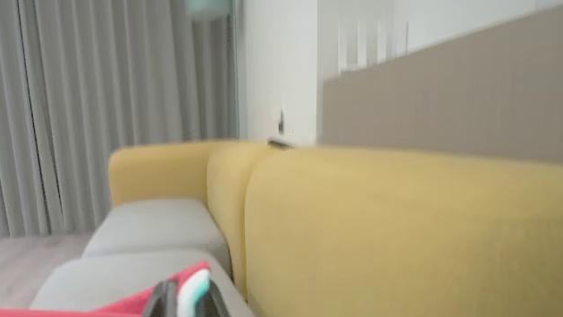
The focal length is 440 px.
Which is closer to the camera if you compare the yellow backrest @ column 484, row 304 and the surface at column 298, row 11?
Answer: yellow backrest @ column 484, row 304
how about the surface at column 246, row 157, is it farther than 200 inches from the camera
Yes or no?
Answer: no
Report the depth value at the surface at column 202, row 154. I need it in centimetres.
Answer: 262.2
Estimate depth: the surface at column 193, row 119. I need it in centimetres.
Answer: 347.9
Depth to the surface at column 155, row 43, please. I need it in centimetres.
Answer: 338.2
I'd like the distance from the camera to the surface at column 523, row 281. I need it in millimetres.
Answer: 421
